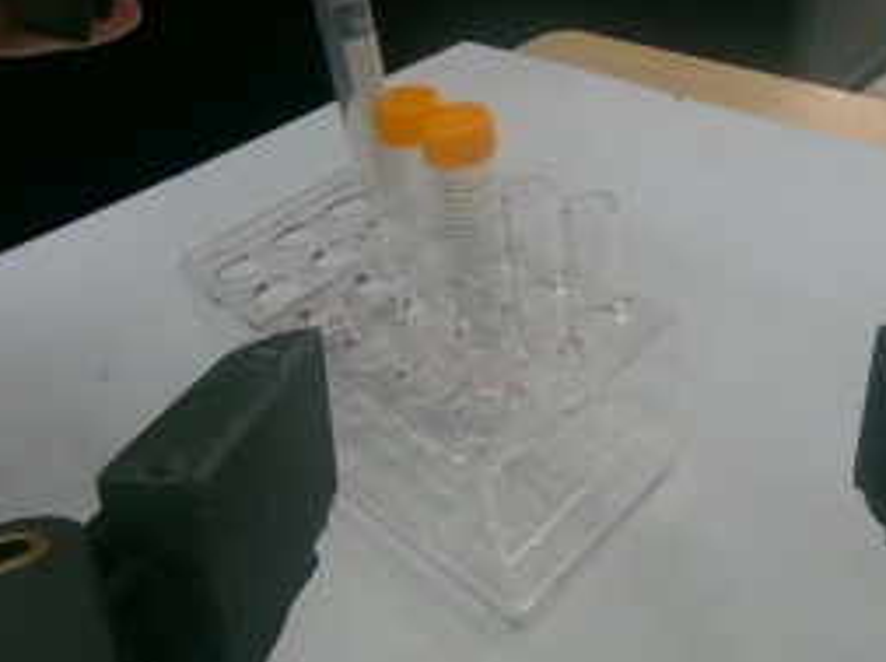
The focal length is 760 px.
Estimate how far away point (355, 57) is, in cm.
23.3
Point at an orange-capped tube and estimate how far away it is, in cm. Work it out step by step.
Position in the image: (464, 138)
Opposite edges: (425, 136), (495, 136)
Apparent size = 495 - 425 = 70 px
Real size: about 1.9 cm
Distance = focal length * real size / apparent size = 760 * 1.9 / 70 = 20.6 cm
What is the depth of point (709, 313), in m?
0.330
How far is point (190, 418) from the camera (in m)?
0.076
